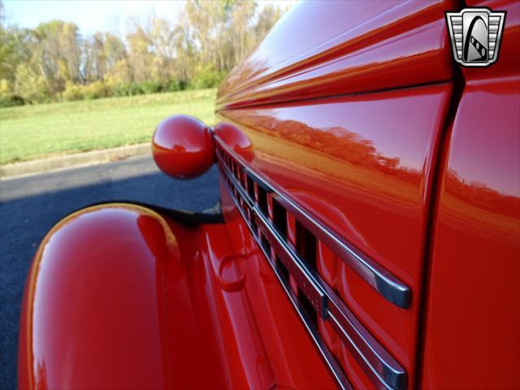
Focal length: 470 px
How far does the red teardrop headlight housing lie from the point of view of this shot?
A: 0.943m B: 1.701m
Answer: B
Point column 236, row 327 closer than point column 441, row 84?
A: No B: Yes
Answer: A
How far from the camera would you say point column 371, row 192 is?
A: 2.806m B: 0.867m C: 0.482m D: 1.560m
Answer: C
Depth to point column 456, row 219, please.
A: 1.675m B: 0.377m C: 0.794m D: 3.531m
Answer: B
